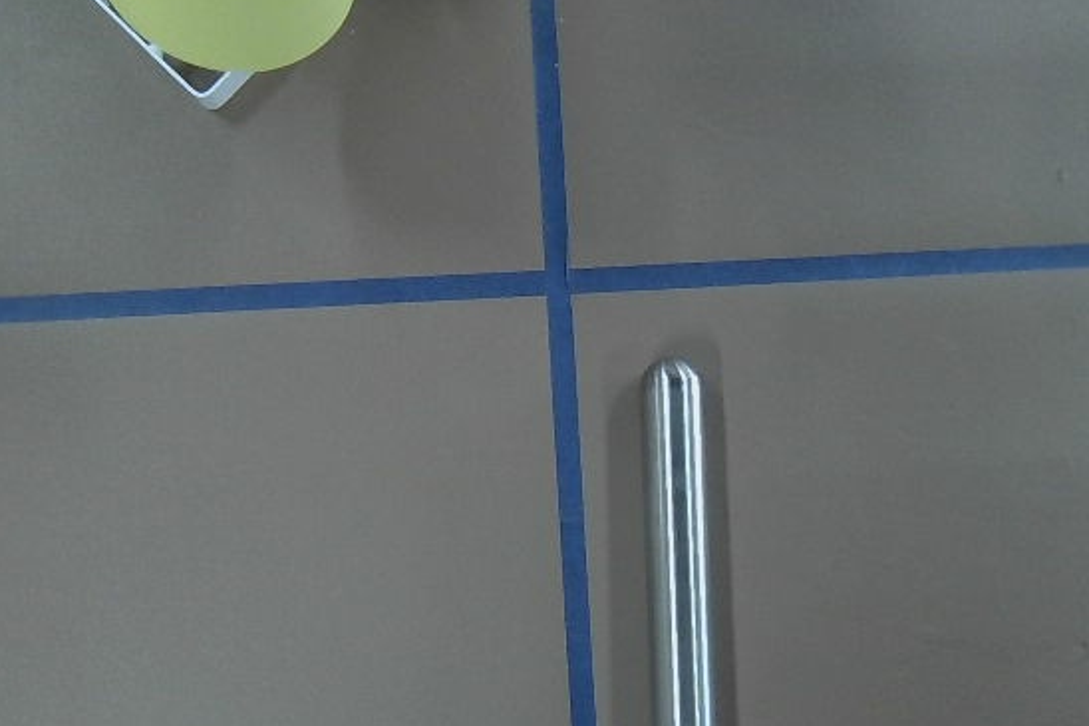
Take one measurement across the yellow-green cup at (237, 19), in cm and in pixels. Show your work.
Real span ≈ 6.1 cm
Edges: (128, 19), (342, 19)
Span in the image = 342 - 128 = 214 px
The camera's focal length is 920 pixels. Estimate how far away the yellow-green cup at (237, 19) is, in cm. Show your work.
Distance = focal length · real span / span in the image = 920 · 6.1 / 214 = 26.2 cm
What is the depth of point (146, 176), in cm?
35.4
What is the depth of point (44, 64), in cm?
35.1
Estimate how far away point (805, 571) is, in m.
0.372
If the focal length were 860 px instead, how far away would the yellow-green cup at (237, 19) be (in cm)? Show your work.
Distance = focal length · real span / span in the image = 860 · 6.1 / 214 = 24.5 cm
